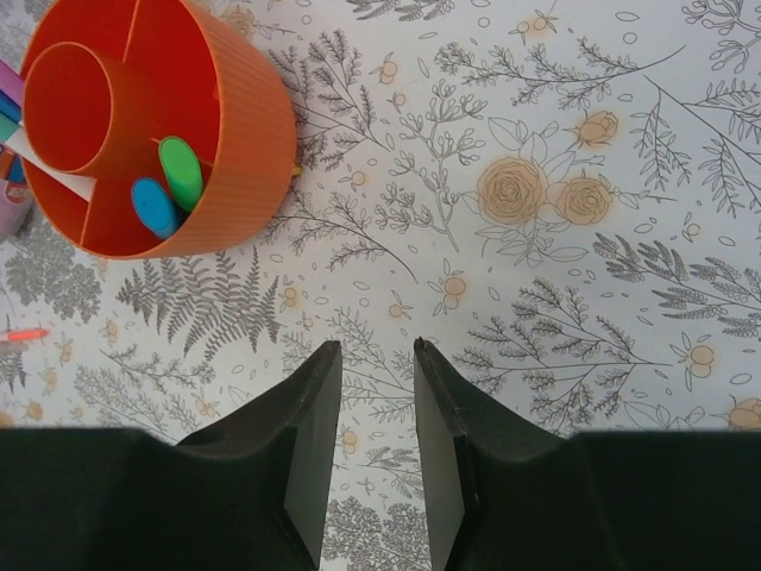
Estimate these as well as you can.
How about the green-capped at [182, 173], does it exceed 30 mm across?
No
Determine the physical width of the blue-capped highlighter at [152, 206]. Tell me briefly.
A gripper closing on the blue-capped highlighter at [152, 206] needs an opening of about 17 mm.
how big is the blue-capped highlighter at [152, 206] lengthwise
Tell me briefly.
The physical length of the blue-capped highlighter at [152, 206] comes to roughly 28 mm.
Length of the green-capped at [182, 173]? Tell me briefly.
The span of the green-capped at [182, 173] along its longest direction is 34 mm.
